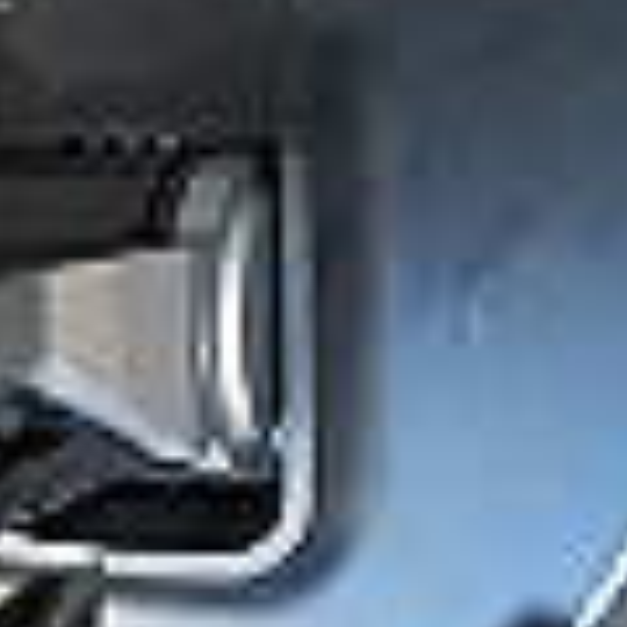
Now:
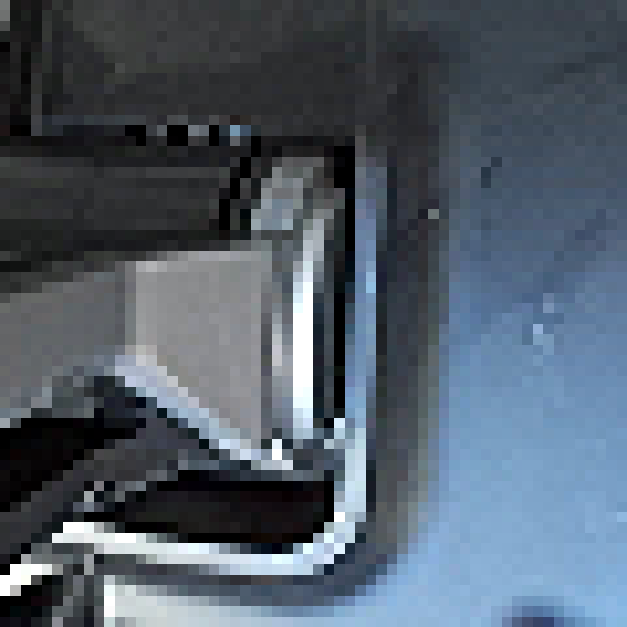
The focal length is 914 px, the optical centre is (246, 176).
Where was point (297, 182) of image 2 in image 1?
[223, 183]
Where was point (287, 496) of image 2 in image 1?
[233, 497]
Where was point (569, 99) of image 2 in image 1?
[486, 84]
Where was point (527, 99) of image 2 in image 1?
[446, 87]
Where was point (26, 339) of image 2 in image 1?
out of view
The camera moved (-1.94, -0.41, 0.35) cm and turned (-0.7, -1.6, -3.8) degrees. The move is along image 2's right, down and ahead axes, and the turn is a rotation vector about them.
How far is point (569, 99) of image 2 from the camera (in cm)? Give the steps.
Same point in image 1: (486, 84)
Lens distortion: small
Corrected for the turn = (486, 84) rotated by (0.7, 1.6, 3.8) degrees = (520, 89)
Shift in x = 520 - 569 = -49 px
Pixels from centre = 520 - 246 = 274 px
Depth = (focal length × move right - pixels from centre × move ahead) / shift = (914 × (-1.94) - 274 × 0.35) / (-49) = (-1773.16 - 95.9) / (-49) = -1869.06 / (-49) = 38.1 cm
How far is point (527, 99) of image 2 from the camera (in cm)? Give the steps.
Same point in image 1: (446, 87)
Lens distortion: small
Corrected for the turn = (446, 87) rotated by (0.7, 1.6, 3.8) degrees = (479, 90)
Shift in x = 479 - 527 = -48 px
Pixels from centre = 479 - 246 = 233 px
Depth = (focal length × move right - pixels from centre × move ahead) / shift = (914 × (-1.94) - 233 × 0.35) / (-48) = (-1773.16 - 81.55) / (-48) = -1854.71 / (-48) = 38.6 cm
